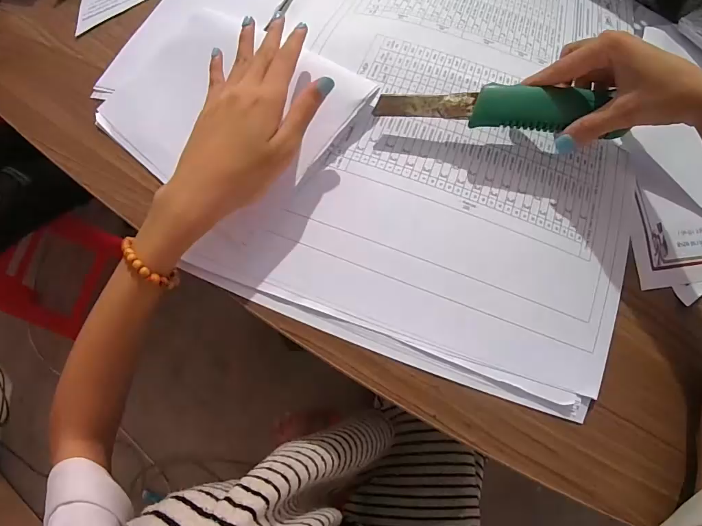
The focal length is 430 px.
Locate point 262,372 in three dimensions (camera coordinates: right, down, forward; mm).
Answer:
(-214, 268, 996)

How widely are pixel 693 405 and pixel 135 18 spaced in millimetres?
611

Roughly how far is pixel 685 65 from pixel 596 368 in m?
0.192

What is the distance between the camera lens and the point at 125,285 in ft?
0.748

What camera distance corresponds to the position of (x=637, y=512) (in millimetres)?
201

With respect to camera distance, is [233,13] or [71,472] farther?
[233,13]

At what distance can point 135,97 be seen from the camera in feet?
1.031

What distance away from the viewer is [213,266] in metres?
0.271

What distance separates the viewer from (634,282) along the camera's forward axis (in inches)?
9.65

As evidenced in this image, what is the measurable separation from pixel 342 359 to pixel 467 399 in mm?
79

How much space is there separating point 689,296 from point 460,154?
20.4 cm

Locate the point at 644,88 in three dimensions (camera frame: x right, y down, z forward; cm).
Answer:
(16.7, -9.6, 18.1)

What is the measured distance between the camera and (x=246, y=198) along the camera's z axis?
0.234 metres

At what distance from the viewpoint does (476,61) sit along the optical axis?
29.6 centimetres

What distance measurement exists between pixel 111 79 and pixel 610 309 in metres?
0.456

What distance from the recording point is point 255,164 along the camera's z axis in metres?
0.233

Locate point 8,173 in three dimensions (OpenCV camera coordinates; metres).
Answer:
(-0.654, -0.169, 0.601)

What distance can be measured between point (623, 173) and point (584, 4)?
0.192m

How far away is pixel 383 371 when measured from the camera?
246 mm
